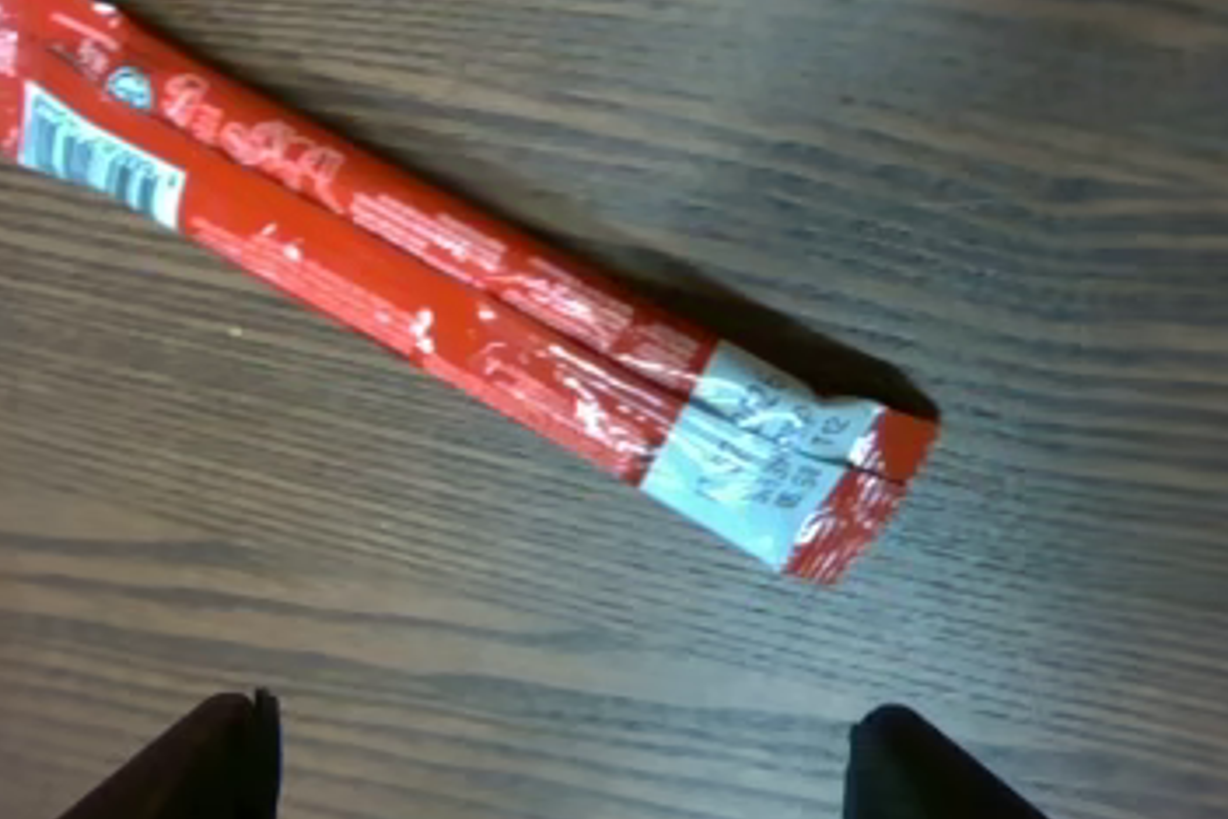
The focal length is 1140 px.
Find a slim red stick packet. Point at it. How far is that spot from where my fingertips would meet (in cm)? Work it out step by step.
Where the fingertips would meet: pixel (565, 758), depth ≈ 9.5 cm
Slim red stick packet: pixel (774, 463), depth ≈ 16.3 cm
Ahead = object depth - fingertip depth = 16.3 - 9.5 = 6.8 cm
Right of the fingertips ≈ 3.0 cm
Down from the fingertips ≈ -1.7 cm
Distance = sqrt(ahead^2 + right^2 + down^2) = sqrt(6.8^2 + 3.0^2 + (-1.7)^2) = 7.6 cm
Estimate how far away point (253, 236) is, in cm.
17.6
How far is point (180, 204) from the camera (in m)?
0.177
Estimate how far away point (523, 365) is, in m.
0.170
